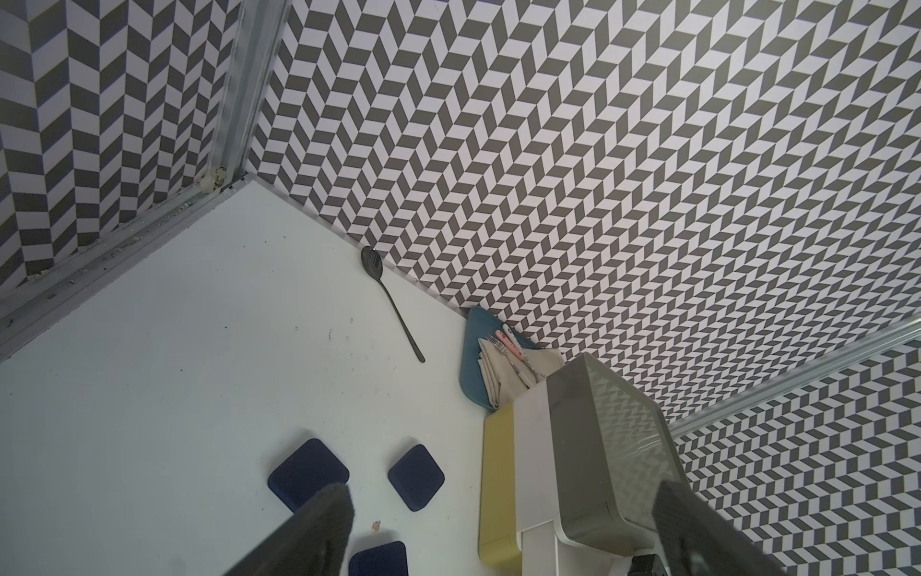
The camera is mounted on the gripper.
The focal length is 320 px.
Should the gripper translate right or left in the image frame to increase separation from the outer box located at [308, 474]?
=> right
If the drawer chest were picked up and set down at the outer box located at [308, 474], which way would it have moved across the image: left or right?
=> left
